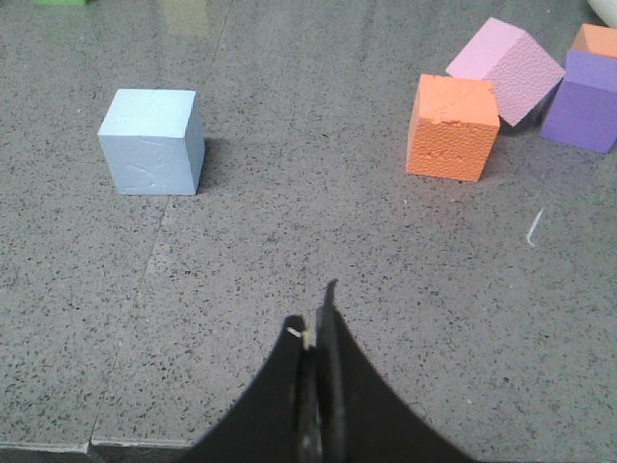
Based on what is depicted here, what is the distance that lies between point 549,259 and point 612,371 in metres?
0.085

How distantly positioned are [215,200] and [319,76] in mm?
206

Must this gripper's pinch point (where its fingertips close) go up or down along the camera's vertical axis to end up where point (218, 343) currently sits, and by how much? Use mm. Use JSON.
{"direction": "down", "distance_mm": 44}

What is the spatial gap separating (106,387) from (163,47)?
1.284 ft

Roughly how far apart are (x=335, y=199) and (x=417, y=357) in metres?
0.142

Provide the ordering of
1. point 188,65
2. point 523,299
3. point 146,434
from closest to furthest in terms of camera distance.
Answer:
point 146,434 → point 523,299 → point 188,65

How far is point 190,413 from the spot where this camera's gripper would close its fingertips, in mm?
179

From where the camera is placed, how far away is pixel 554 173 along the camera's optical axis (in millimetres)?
410

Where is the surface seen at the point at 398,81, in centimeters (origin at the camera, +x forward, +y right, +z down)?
(50.2, 9.8, -14.6)

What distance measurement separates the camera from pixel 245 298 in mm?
316

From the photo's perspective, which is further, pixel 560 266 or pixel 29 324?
pixel 560 266

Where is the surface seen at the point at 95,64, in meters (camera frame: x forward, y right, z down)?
(0.506, -0.221, -0.165)

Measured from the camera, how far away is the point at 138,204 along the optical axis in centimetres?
37.2

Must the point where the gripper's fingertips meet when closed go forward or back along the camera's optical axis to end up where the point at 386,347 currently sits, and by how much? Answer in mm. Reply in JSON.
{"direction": "forward", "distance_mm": 178}

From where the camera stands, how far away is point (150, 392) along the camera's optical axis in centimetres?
27.2

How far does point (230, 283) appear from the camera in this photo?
12.75 inches

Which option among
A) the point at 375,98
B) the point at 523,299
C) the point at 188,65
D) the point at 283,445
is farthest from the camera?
the point at 188,65

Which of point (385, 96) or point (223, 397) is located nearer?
point (223, 397)

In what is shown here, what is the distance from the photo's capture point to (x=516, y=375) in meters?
0.285

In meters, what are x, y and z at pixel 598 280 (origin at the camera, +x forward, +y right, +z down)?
(0.334, 0.204, 0.042)

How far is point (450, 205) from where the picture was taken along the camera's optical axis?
0.380 m

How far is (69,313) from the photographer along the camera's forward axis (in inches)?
11.98

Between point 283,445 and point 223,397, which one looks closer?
point 283,445

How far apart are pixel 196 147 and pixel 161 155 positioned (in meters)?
0.037

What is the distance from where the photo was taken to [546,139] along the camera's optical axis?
0.440 metres

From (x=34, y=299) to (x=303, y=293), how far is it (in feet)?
0.572

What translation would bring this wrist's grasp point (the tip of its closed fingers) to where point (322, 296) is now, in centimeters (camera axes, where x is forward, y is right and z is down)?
(20.1, 0.8, 1.9)
